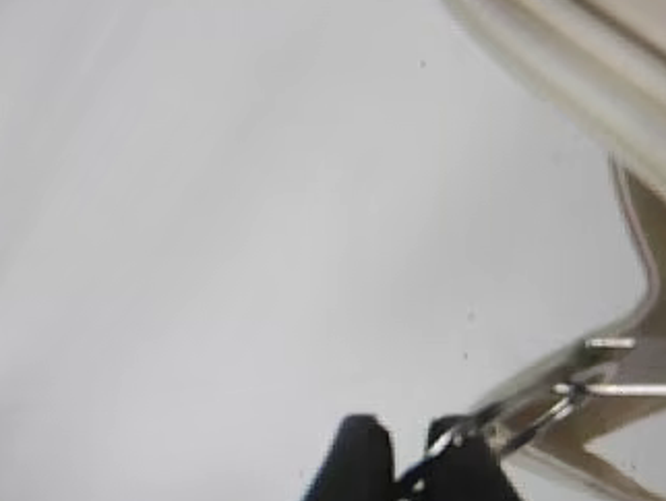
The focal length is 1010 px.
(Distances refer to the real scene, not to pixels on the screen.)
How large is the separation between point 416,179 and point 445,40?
0.124 ft

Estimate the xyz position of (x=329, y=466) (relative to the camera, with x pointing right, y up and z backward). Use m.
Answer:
(0.000, -0.022, -0.105)

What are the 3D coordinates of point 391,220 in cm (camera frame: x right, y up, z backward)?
(1.5, 0.8, -26.5)

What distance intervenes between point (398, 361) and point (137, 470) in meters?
0.104

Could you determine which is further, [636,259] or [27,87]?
[27,87]

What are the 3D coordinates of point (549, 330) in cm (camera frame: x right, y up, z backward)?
(4.9, -1.8, -22.8)

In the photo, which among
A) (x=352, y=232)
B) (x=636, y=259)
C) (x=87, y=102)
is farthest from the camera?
(x=87, y=102)

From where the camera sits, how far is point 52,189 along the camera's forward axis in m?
0.372

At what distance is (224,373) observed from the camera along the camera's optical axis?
296 millimetres

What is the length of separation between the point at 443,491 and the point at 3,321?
30.6cm

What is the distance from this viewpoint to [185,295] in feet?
1.032

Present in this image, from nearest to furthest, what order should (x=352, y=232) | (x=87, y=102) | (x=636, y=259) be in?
(x=636, y=259) → (x=352, y=232) → (x=87, y=102)

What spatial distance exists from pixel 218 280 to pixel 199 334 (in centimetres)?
1.7

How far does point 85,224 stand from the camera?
1.168ft

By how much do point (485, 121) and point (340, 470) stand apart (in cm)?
16.4

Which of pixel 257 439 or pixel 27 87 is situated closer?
pixel 257 439

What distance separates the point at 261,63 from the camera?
1.028ft

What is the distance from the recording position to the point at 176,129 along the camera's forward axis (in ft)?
1.096

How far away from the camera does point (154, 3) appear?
35.7cm

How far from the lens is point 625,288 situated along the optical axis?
0.219m

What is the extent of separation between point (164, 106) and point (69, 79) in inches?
2.21

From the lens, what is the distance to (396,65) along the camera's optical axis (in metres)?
0.277

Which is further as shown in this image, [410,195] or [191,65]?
[191,65]
